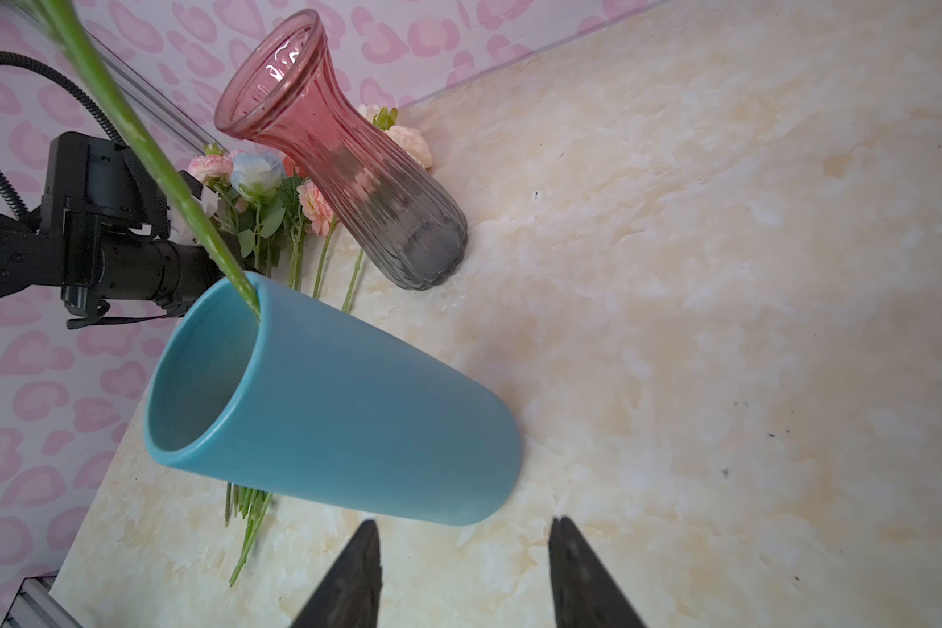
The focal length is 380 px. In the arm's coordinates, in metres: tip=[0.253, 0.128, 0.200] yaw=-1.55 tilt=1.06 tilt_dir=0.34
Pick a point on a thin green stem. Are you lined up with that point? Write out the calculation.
Thin green stem: pixel (84, 52)
Going straight down, the gripper lands at: (606, 546)
Offset right in the picture ≈ -0.047 m
Offset up in the picture ≈ 0.093 m
Picture right, in the arm's axes = (cos(yaw), sin(yaw)) = (cos(-1.55), sin(-1.55)) = (0.021, -1.000)
Picture up, in the arm's axes = (-sin(yaw), cos(yaw)) = (1.000, 0.021)
Move = offset right × picture right + offset up × picture up = -0.047 × (0.021, -1.000) + 0.093 × (1.000, 0.021) = (0.092, 0.049) m
Goal = tip + move = (0.253, 0.128) + (0.092, 0.049) = (0.345, 0.177) m
Distance to move = √(0.092² + 0.049²) = 0.104 m
Lined up (within 0.02 m)? 0.104 ≥ 0.02, so no
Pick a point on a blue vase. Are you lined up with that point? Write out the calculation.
Blue vase: pixel (296, 404)
Going straight down, the gripper lands at: (606, 546)
Offset right in the picture ≈ -0.063 m
Offset up in the picture ≈ 0.041 m
Picture right, in the arm's axes = (cos(yaw), sin(yaw)) = (cos(-1.55), sin(-1.55)) = (0.021, -1.000)
Picture up, in the arm's axes = (-sin(yaw), cos(yaw)) = (1.000, 0.021)
Move = offset right × picture right + offset up × picture up = -0.063 × (0.021, -1.000) + 0.041 × (1.000, 0.021) = (0.040, 0.064) m
Goal = tip + move = (0.253, 0.128) + (0.040, 0.064) = (0.293, 0.192) m
Distance to move = √(0.040² + 0.064²) = 0.075 m
Lined up (within 0.02 m)? 0.075 ≥ 0.02, so no
